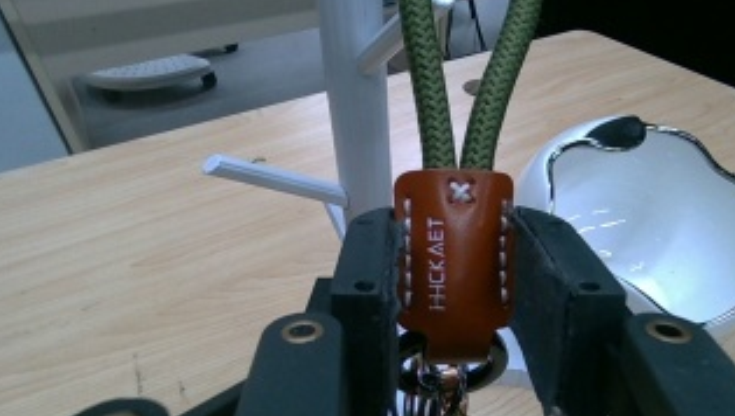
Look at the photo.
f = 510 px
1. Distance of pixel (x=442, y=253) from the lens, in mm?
94 mm
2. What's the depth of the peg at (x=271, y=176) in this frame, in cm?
16.6 cm
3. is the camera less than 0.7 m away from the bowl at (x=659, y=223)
Yes
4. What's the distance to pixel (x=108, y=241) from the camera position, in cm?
38.7 cm
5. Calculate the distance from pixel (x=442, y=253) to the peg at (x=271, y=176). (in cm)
8.7 cm
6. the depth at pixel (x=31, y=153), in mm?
1379 mm
